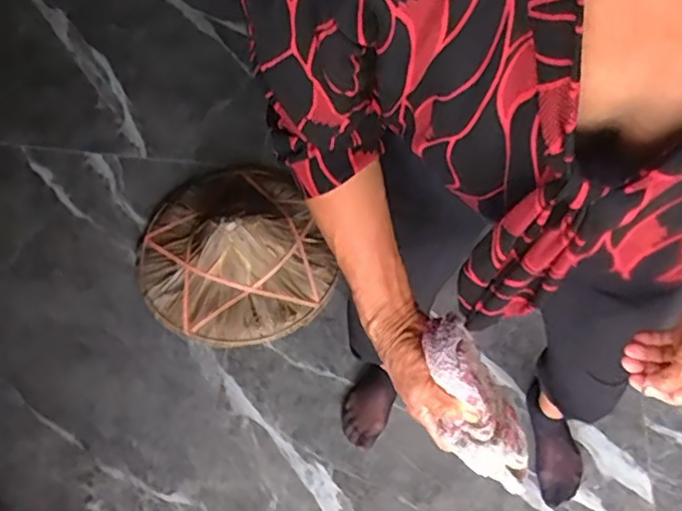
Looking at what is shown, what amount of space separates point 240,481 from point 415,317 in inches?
28.70

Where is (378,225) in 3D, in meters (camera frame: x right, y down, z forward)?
(0.031, -0.024, 0.531)

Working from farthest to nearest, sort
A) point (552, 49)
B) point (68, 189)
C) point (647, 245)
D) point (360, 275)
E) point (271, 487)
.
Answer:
point (68, 189) > point (271, 487) > point (360, 275) > point (647, 245) > point (552, 49)

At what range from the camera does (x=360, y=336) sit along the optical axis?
1.26 m

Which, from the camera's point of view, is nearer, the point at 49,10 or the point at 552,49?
the point at 552,49

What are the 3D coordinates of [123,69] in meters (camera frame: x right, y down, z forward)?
(-0.522, -0.447, 1.552)

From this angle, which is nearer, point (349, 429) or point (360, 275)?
point (360, 275)

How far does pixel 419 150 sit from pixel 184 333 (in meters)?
0.96

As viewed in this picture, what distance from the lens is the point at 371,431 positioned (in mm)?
1182

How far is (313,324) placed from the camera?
1.29 meters

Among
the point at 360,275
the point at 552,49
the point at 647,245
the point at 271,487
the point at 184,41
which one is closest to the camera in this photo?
the point at 552,49

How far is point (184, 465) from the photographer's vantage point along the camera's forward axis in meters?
1.16

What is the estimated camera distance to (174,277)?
131.4 centimetres

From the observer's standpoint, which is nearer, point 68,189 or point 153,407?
point 153,407

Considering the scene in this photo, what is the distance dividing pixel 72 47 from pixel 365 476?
48.78 inches

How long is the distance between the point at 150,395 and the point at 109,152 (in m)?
0.57

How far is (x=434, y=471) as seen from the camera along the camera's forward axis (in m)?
1.15

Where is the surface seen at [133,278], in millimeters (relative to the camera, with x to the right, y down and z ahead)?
(-426, 46, 1328)

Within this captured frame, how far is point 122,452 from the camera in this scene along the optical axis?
116.8 centimetres

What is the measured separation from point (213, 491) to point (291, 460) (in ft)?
0.48

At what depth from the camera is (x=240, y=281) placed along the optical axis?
127.2cm

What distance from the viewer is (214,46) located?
5.396 feet

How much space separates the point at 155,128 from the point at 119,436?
2.283 ft
